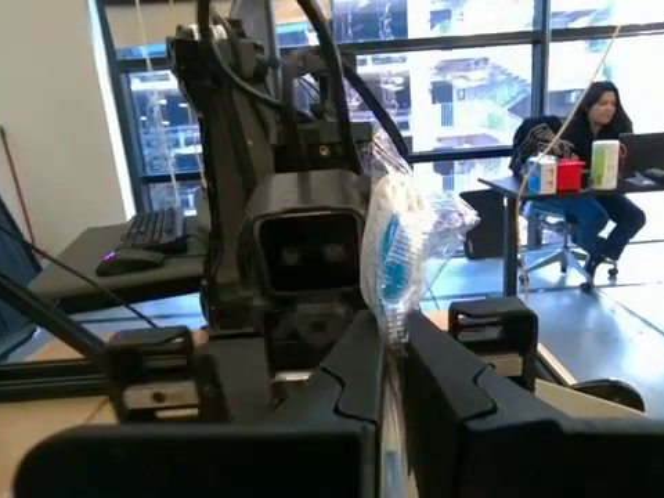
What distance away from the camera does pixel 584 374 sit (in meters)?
2.025

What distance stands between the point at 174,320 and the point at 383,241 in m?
0.767

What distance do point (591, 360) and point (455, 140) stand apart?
1.981 m

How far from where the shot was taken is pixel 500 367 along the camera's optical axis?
0.187m

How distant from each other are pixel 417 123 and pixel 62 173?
8.759ft

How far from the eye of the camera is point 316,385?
0.067m

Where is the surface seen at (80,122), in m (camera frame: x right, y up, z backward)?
(-1.789, 0.905, -3.250)

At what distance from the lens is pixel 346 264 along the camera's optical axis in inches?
7.77

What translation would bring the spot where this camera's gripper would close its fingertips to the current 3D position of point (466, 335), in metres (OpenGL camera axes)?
(0.044, -0.019, -0.084)

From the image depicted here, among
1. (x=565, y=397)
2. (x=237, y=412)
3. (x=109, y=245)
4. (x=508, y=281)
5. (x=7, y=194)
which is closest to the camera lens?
(x=237, y=412)

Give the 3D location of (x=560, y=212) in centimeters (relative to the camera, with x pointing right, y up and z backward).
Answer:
(144.7, 23.2, -276.0)

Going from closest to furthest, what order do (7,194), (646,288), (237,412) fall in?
(237,412)
(646,288)
(7,194)

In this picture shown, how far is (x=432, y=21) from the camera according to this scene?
328.4cm

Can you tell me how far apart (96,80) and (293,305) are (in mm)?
3613

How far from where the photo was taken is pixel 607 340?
7.541 ft

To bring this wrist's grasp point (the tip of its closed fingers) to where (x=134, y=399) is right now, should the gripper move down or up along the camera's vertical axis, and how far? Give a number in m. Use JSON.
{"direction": "down", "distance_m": 0.046}

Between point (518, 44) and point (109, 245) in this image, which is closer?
point (109, 245)

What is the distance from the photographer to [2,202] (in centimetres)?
294.9

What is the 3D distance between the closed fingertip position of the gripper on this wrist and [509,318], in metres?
0.094

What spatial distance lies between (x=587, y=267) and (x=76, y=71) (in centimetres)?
377.5

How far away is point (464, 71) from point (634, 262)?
190.7 cm

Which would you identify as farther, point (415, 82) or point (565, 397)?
point (415, 82)

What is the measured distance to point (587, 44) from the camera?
3.276 meters

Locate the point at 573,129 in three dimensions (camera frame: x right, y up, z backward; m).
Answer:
(1.264, 0.626, -2.279)

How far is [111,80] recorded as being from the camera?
3.307 metres

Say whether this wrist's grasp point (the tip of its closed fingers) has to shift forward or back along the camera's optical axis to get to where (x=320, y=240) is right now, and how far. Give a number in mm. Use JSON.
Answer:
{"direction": "forward", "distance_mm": 83}

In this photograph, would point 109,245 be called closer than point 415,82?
Yes
